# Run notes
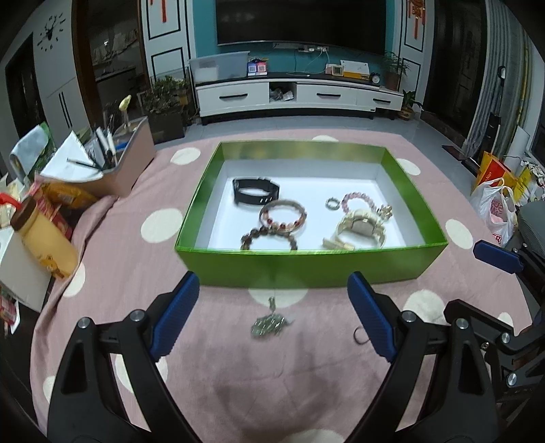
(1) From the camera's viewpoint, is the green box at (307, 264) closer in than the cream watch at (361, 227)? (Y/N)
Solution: Y.
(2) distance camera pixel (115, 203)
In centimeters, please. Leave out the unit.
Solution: 32.6
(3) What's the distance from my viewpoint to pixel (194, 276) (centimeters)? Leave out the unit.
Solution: 10.7
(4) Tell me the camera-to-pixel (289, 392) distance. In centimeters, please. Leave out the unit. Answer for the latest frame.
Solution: 14.2
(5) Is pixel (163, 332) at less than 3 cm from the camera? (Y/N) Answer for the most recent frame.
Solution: N.
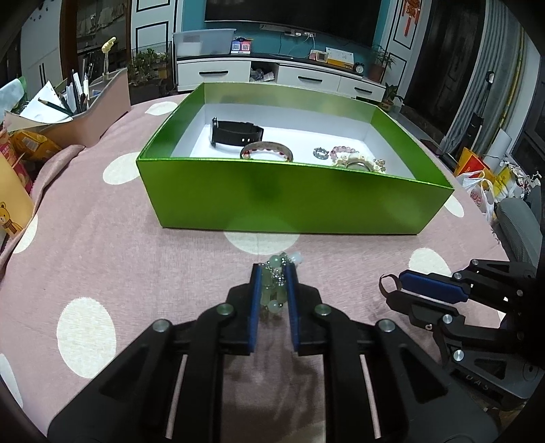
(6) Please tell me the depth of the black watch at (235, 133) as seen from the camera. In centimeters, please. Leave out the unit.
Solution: 23.5
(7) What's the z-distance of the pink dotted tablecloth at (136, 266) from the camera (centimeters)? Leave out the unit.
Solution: 14.2
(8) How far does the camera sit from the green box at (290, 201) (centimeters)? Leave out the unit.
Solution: 15.1
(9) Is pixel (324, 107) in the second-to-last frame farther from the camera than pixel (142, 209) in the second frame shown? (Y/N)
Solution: Y.
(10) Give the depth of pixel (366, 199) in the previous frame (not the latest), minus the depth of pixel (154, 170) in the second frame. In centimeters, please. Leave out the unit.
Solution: 19.4
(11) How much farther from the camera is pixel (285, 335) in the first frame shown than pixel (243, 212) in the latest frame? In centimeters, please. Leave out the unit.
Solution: 2.7
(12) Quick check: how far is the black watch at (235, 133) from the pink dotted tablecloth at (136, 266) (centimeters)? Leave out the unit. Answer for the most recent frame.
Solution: 18.1
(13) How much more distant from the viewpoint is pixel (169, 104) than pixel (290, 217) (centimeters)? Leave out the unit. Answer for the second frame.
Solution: 19.7
